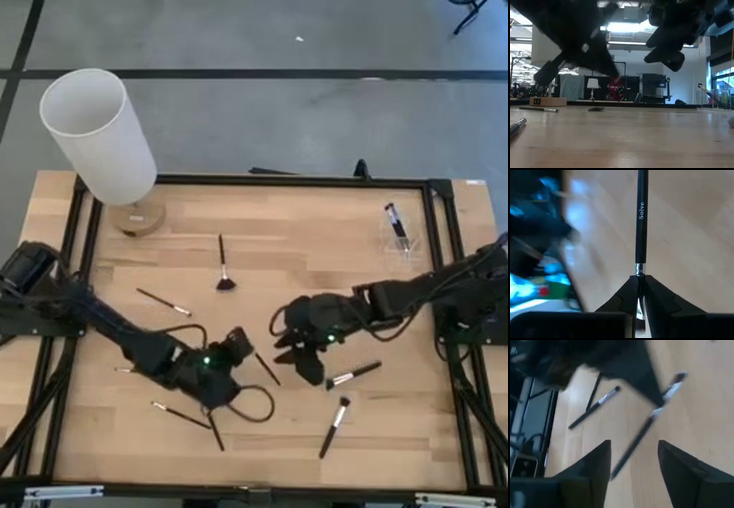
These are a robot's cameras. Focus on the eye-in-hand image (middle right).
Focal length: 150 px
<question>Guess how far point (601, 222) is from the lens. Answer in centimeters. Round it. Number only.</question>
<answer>31</answer>
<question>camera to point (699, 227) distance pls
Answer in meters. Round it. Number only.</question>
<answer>0.14</answer>
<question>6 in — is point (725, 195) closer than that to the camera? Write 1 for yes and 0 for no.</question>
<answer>1</answer>
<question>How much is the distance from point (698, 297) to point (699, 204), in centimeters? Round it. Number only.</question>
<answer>9</answer>
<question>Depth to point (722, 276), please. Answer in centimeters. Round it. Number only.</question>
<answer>13</answer>
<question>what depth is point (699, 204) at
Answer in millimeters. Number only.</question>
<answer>136</answer>
